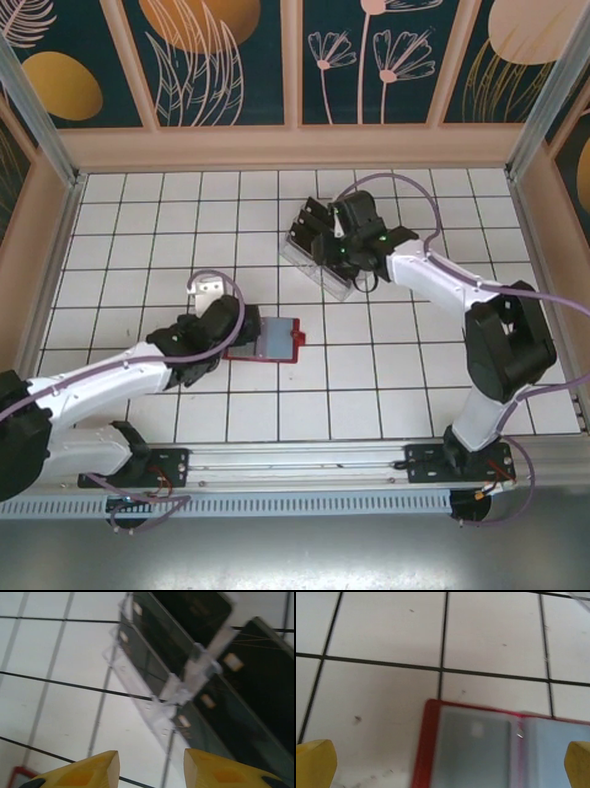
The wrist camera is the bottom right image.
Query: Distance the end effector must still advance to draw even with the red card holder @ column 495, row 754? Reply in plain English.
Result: Looking down the gripper's axis, the fingertips are behind the red card holder @ column 495, row 754 by 63 mm.
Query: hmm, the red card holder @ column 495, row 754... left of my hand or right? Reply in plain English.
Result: With the gripper as reference, the red card holder @ column 495, row 754 sits to the right.
